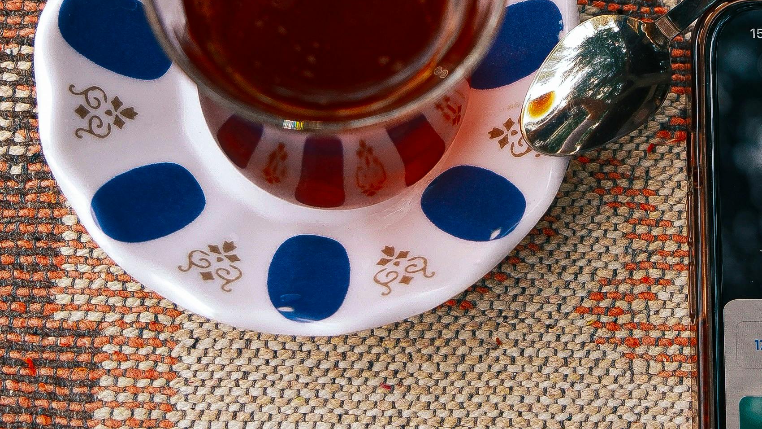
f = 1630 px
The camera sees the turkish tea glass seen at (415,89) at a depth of 28.9 centimetres.
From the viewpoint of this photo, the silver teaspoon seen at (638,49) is 32.6 centimetres away.
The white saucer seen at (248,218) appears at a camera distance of 31.1 centimetres.
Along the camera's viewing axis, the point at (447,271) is 30.7 centimetres out.
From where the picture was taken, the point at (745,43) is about 33.8 centimetres away.
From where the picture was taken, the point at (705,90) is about 33.5 centimetres away.
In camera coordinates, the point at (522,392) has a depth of 33.1 centimetres.
